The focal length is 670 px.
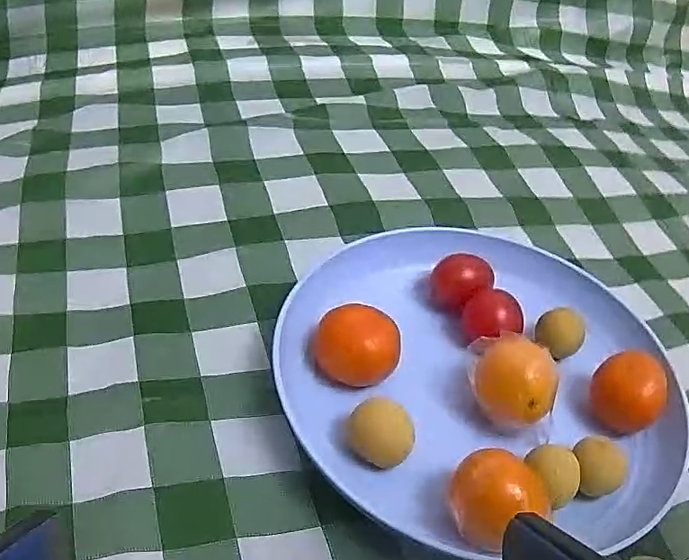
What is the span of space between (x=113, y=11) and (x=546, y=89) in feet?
1.288

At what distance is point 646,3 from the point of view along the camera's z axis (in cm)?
68.1

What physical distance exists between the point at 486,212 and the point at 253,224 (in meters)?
0.151

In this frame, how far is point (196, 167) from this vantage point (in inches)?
16.58

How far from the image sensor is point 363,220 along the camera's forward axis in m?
0.401

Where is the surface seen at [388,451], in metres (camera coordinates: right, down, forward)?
(0.018, 0.068, 0.262)

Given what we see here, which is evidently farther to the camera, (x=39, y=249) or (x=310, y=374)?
(x=39, y=249)

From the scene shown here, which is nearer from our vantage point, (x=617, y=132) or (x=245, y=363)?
(x=245, y=363)

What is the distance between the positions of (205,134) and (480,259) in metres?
0.210

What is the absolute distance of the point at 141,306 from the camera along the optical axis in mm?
332

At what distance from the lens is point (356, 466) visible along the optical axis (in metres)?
0.266

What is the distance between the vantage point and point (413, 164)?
456mm

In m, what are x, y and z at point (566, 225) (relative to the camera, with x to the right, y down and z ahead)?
(0.151, -0.039, 0.441)

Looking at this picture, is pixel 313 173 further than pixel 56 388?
Yes

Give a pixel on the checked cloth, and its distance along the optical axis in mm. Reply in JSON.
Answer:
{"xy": [38, 258], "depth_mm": 345}

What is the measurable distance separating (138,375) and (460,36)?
1.660 ft

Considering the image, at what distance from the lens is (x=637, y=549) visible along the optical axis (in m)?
0.256

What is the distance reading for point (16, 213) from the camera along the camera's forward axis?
14.42 inches
